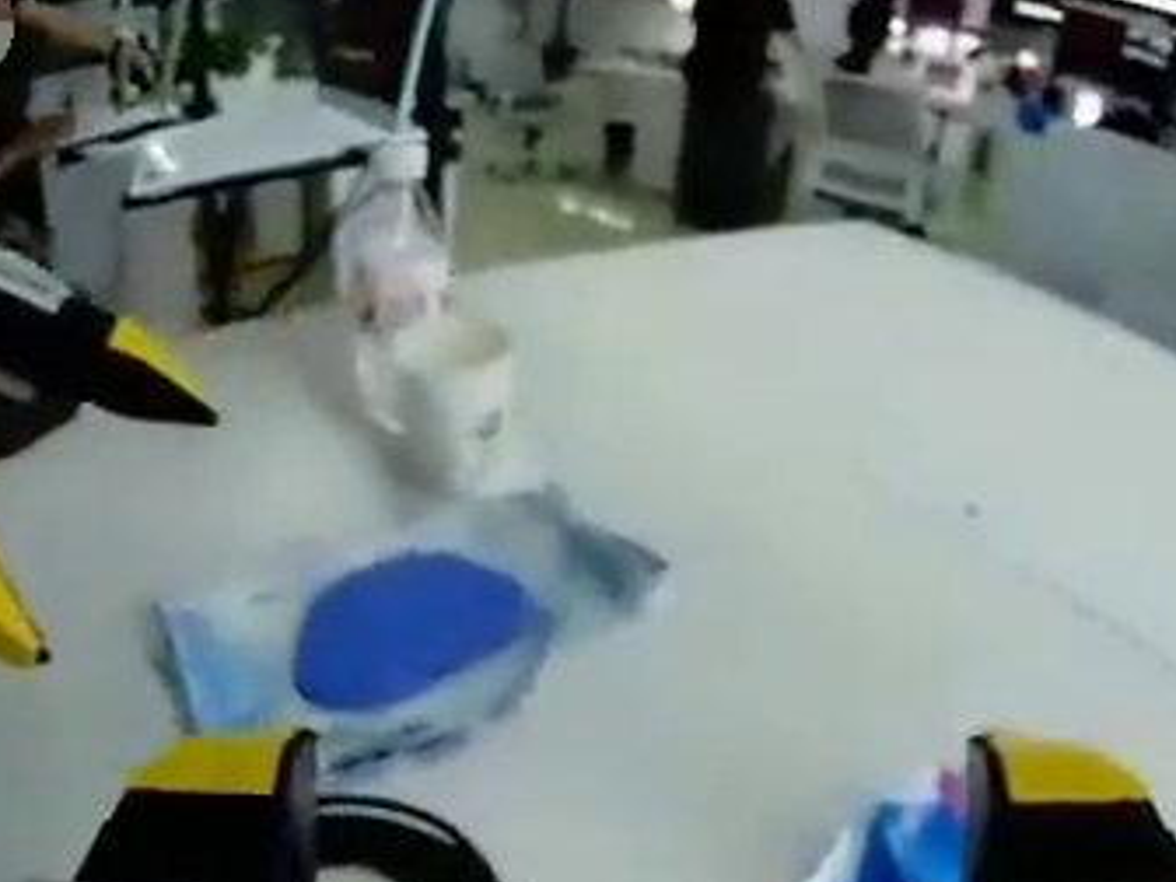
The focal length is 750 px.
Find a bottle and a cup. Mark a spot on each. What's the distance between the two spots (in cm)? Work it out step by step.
Bottle: pixel (390, 229), depth ~ 40.2 cm
Cup: pixel (435, 428), depth ~ 37.4 cm
Offset across the image ~ 12.0 cm
Depth offset = 40.2 - 37.4 = 2.8 cm
Straight-line distance = sqrt(offset across the image**2 + depth offset**2) = sqrt(12.0**2 + 2.8**2) = 12.3 cm
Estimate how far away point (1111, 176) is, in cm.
97.0
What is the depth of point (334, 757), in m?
0.242
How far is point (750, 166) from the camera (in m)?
3.563
